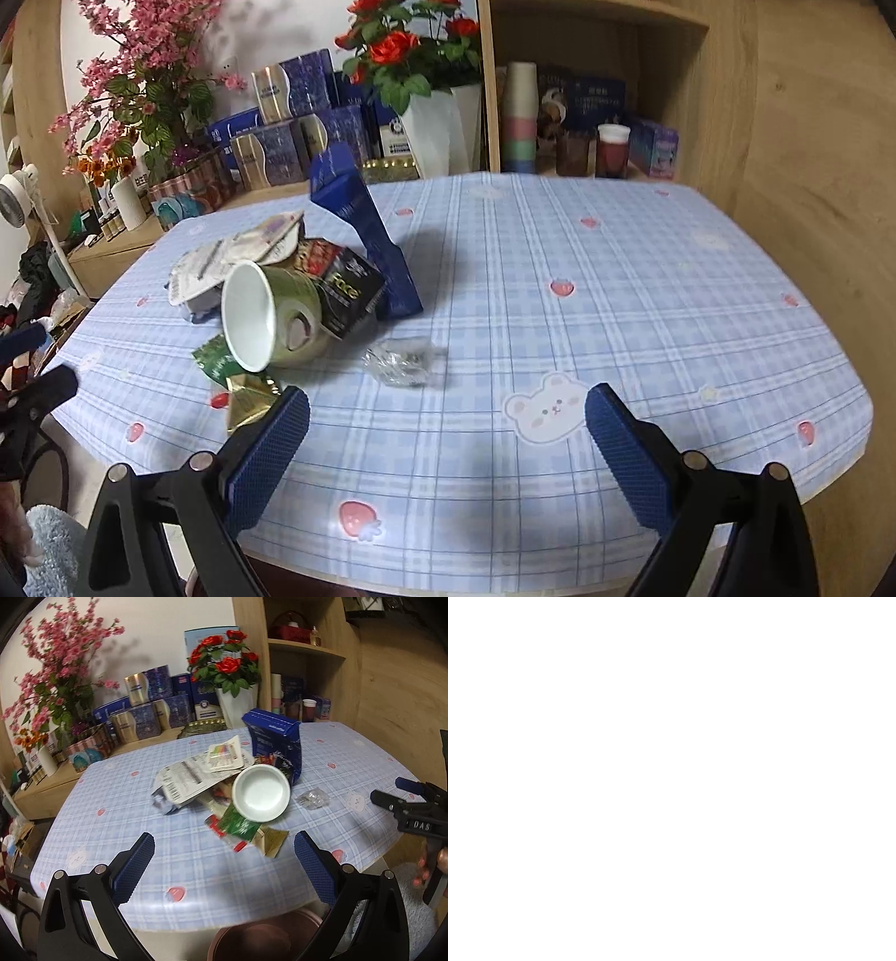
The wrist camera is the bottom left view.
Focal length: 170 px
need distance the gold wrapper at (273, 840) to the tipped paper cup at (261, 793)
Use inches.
Roughly 3.1 in.
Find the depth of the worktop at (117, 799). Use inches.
I'd estimate 15.2 in.
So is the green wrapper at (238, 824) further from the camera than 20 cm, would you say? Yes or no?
Yes
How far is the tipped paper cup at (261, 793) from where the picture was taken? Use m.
0.276 m.
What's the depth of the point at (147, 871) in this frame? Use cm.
I'd estimate 23.4 cm.
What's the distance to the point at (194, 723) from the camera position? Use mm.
821 mm or so.
